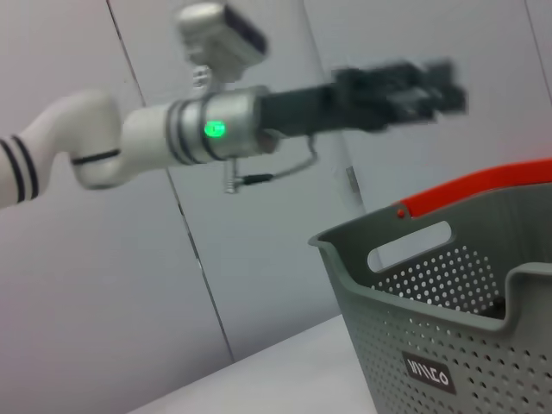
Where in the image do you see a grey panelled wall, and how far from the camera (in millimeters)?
[258,259], 896 millimeters

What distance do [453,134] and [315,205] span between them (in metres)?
0.303

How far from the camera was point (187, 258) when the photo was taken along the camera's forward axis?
872mm

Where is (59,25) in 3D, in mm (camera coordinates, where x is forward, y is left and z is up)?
(823, 347, 287)

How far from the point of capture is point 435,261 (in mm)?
584

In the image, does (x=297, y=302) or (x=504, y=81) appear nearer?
(x=504, y=81)

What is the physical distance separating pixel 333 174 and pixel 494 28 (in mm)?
398

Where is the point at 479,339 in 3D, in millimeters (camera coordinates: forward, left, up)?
(312, -117, -77)

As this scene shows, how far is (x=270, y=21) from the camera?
0.888 metres

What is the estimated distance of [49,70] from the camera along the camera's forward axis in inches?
32.30

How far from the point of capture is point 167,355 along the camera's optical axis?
86.7 centimetres

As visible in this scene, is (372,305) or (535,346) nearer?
(535,346)

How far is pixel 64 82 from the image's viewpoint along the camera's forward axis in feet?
2.707

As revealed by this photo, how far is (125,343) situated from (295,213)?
0.352 metres

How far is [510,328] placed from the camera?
0.284m

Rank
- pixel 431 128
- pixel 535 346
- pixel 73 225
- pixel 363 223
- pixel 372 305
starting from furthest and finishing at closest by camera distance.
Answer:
pixel 73 225
pixel 431 128
pixel 363 223
pixel 372 305
pixel 535 346

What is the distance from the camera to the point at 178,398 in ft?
2.513

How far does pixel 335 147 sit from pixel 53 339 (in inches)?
21.92
